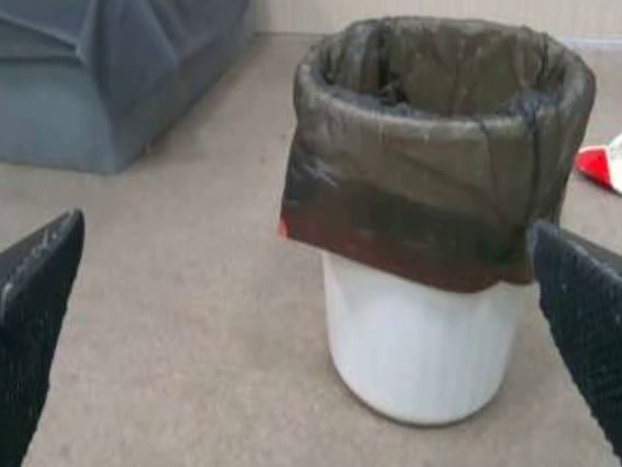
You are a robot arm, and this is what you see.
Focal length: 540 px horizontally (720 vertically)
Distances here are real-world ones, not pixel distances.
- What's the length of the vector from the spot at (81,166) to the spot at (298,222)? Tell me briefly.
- Looks like 68.5 centimeters.
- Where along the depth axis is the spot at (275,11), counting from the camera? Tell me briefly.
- It's about 161.9 centimeters away.
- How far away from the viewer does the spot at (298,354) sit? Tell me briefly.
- Approximately 64.1 centimeters.
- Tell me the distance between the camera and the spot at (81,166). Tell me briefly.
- I'd say 101.6 centimeters.
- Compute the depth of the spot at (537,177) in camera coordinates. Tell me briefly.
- Around 43.8 centimeters.
